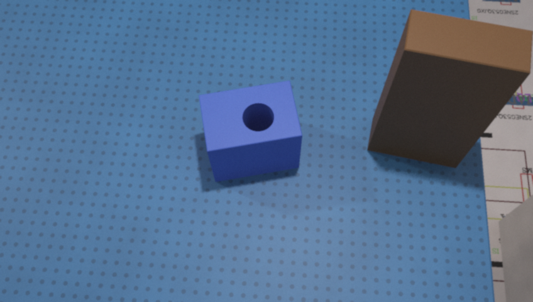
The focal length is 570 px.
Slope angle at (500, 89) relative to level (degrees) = 90
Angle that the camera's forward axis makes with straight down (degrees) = 23
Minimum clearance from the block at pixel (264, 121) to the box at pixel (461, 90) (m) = 0.06
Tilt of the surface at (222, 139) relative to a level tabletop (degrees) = 0
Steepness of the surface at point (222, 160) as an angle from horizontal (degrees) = 90
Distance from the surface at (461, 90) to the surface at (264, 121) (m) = 0.16
